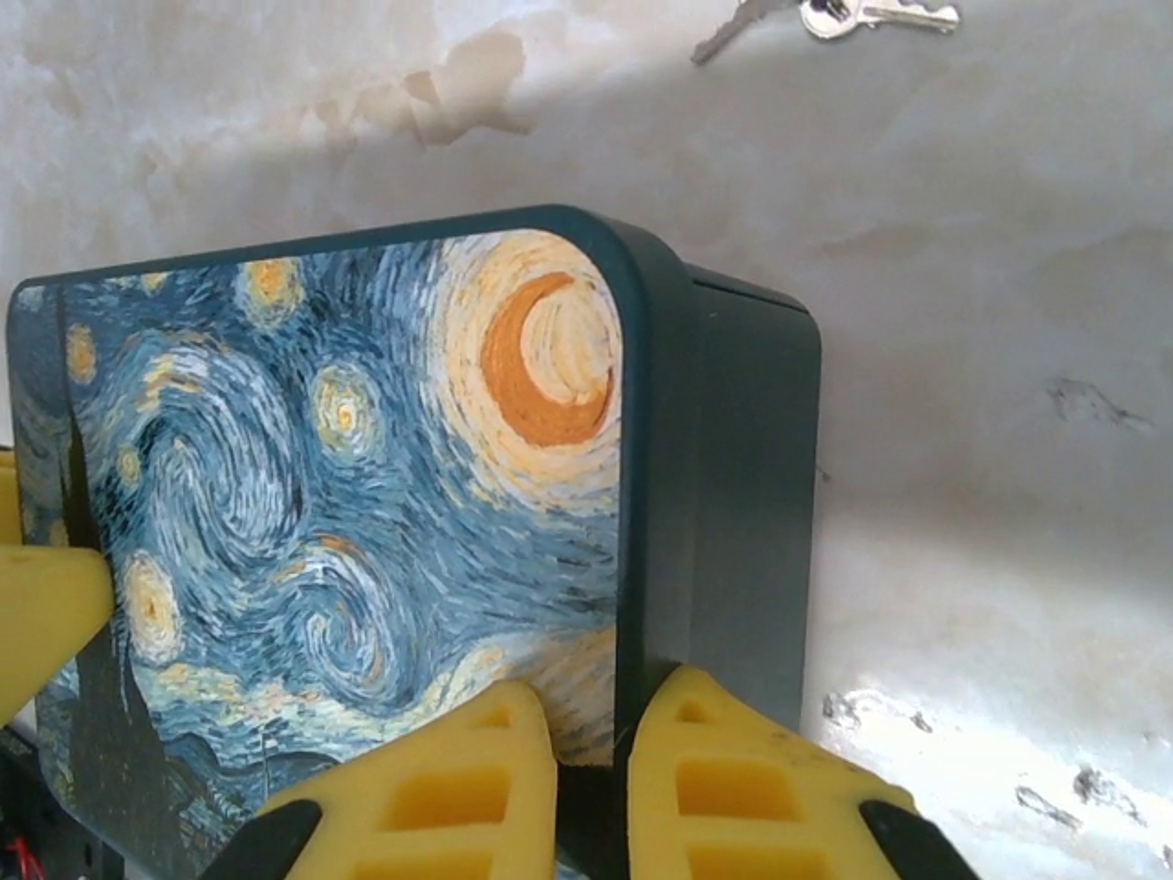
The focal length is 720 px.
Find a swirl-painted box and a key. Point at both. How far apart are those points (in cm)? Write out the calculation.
Swirl-painted box: pixel (385, 472), depth ≈ 10.0 cm
Key: pixel (825, 26), depth ≈ 14.4 cm
Gap across the image ≈ 11.7 cm
Depth gap = 14.4 − 10.0 = 4.4 cm
Total distance = √(gap across the image² + depth gap²) = √(11.7² + 4.4²) = 12.5 cm
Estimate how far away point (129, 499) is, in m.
0.14
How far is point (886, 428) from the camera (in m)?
0.14
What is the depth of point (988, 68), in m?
0.13
